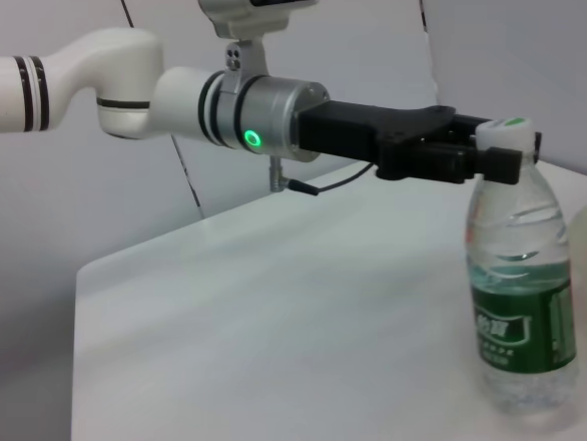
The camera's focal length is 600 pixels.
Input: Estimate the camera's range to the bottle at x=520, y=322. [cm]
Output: Roughly 40cm from the viewpoint.
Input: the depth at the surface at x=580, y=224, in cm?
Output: 50cm.
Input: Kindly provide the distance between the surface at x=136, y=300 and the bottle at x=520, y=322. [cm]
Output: Roughly 46cm in a straight line.
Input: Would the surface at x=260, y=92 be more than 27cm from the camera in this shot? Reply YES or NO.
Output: YES.
